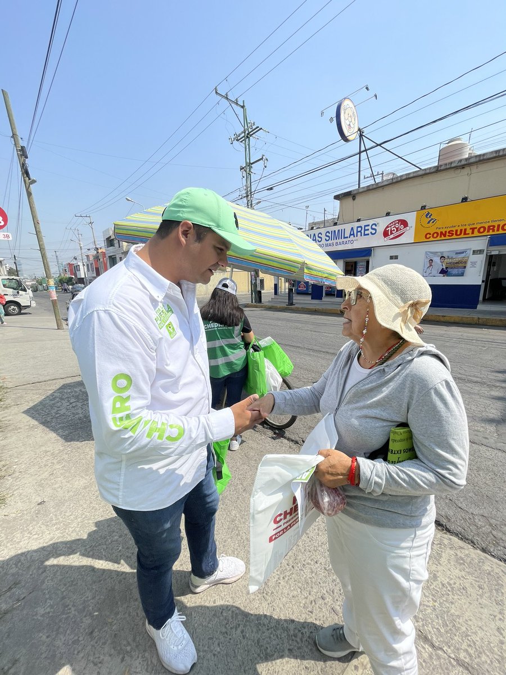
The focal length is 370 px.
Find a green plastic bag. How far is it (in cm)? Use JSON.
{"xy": [256, 371], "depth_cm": 240.9}
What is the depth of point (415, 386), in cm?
90.8
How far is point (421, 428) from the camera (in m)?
0.907
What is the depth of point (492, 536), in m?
1.644
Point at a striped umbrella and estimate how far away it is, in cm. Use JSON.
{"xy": [260, 234], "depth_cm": 252.9}
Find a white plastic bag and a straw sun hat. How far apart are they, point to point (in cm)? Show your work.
White plastic bag: pixel (284, 502), depth ≈ 96.7 cm
Straw sun hat: pixel (394, 297), depth ≈ 97.1 cm
Difference across the image ≈ 61.6 cm
Depth difference = 97.1 - 96.7 = 0.4 cm
Total distance = √(difference across the image² + depth difference²) = √(61.6² + 0.4²) = 61.6 cm
